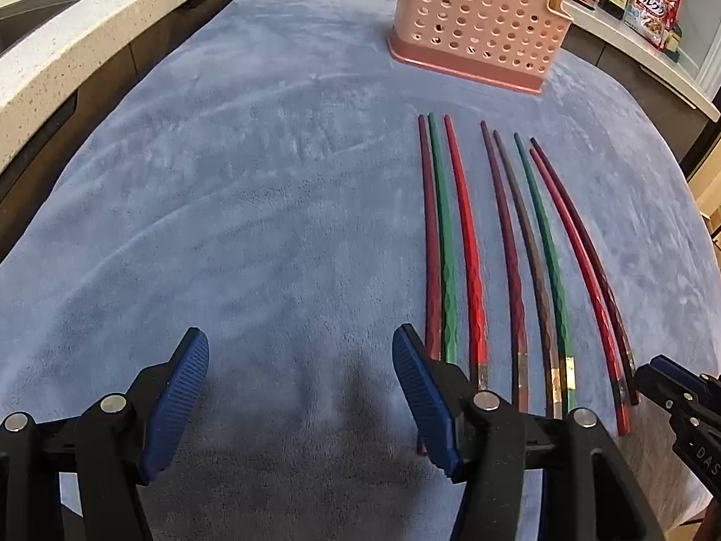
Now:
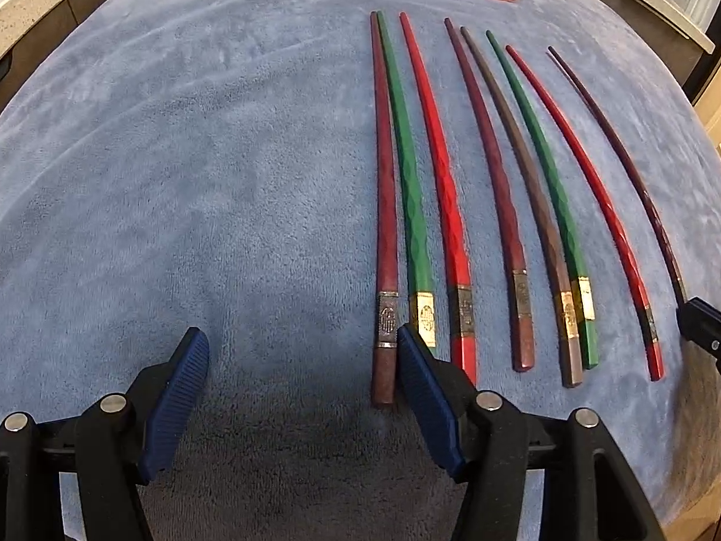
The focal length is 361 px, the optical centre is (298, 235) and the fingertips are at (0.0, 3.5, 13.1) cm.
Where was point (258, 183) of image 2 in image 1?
[336, 276]
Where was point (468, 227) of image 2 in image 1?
[488, 319]
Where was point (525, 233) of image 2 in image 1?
[529, 324]
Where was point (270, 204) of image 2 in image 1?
[345, 294]
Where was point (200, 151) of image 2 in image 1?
[287, 242]
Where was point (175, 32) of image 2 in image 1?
[250, 112]
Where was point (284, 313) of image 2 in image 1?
[356, 380]
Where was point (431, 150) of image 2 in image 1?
[466, 254]
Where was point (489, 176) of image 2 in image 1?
[506, 277]
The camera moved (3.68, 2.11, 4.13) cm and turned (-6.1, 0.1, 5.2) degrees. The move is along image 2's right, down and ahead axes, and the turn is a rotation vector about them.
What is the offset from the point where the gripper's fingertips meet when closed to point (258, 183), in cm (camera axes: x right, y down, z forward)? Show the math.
In image 1: (336, 276)
Lens distortion: small
With the camera's turn undone = (336, 276) rotated by (6.1, -0.1, -5.2) degrees = (337, 234)
Shift in x = 337 - 258 = 79 px
Pixels from centre = 337 - 298 = 39 px
Depth = (focal length * move right - pixels from centre * move ahead) / shift = (361 * 3.68 - 39 * 4.13) / 79 = (1328.48 - 161.07) / 79 = 1167.41 / 79 = 14.8 cm
Right of the camera = (x - centre x) * depth / focal length = (258 - 298) * 14.8 / 361 = -1.6 cm
Down from the camera = (y - centre y) * depth / focal length = (183 - 235) * 14.8 / 361 = -2.1 cm
From the fingertips = (right, down, depth) - fingertips = (-1.6, -2.1, 14.8) - (0.0, 3.5, 13.1) = (-1.6, -5.6, 1.7) cm
Between the fingers? no
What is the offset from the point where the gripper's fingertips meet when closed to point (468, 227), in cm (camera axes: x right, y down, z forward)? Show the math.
In image 1: (488, 319)
Lens distortion: too large to triangulate
Depth: about 13.8 cm
Right of the camera: about 7.0 cm
Down from the camera: about -0.3 cm
From the fingertips = (right, down, depth) - fingertips = (7.0, -0.3, 13.8) - (0.0, 3.5, 13.1) = (7.0, -3.8, 0.7) cm
Between the fingers? no
